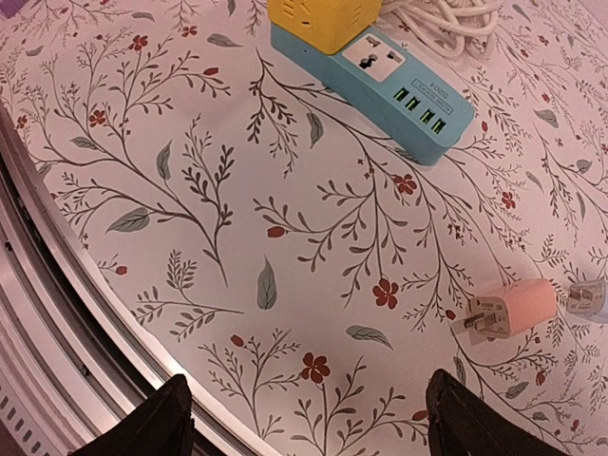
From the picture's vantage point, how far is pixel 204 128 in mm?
209

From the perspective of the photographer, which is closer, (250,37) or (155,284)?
(155,284)

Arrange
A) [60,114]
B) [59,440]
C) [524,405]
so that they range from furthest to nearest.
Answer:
[60,114] > [524,405] > [59,440]

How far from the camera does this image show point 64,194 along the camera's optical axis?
0.630 feet

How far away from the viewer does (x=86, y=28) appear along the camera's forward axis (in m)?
0.225

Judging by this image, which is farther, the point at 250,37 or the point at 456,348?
the point at 250,37

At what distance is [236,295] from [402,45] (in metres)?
0.235

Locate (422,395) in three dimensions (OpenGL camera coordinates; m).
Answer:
(0.076, -0.110, -0.182)

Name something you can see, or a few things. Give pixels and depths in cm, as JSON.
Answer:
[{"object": "pink plug", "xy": [508, 312], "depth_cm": 15.4}]

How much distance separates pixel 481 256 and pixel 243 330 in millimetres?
166

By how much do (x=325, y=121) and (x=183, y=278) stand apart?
0.458 feet

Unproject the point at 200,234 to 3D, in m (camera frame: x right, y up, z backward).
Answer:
(-0.065, -0.005, -0.194)

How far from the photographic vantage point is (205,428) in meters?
0.172

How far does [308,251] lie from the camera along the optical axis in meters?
0.196

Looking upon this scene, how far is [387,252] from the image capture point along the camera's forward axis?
200 mm

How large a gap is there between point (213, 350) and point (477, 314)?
16.7 centimetres

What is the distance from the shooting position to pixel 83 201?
19.2cm

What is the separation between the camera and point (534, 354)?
0.627 ft
